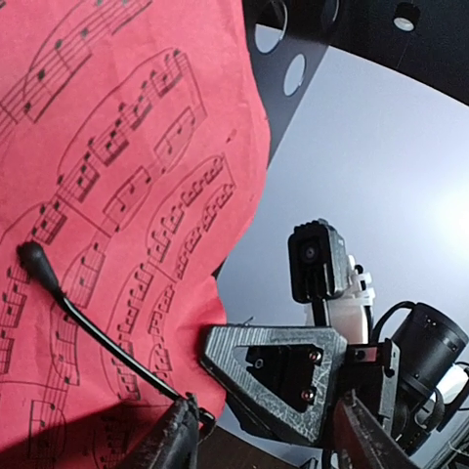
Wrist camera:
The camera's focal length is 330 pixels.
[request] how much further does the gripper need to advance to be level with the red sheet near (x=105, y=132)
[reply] 0.6 cm
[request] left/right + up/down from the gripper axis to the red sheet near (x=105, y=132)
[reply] left 3.6 cm, up 8.2 cm
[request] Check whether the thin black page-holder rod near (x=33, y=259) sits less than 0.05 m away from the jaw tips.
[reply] no
